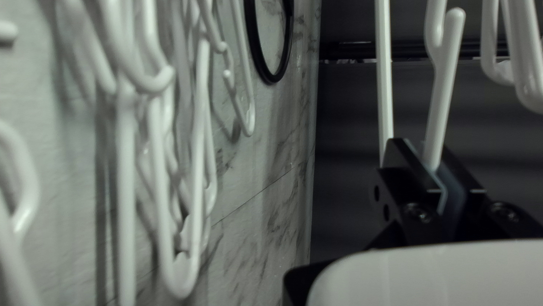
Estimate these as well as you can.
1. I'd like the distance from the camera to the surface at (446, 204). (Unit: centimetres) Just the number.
12.1
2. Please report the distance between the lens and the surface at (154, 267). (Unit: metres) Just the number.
0.201
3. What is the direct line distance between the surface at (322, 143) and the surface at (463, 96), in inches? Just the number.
11.7
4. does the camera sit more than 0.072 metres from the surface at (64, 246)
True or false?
True.
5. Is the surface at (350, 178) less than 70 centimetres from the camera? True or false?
False.
